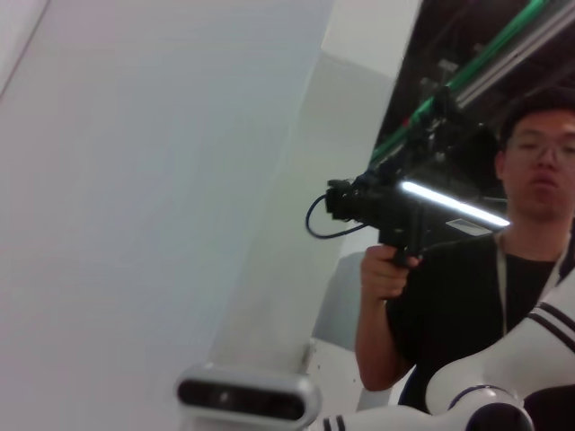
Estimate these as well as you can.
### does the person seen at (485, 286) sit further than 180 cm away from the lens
Nope.

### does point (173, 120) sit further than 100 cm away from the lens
Nope.

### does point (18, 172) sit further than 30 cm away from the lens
Yep.

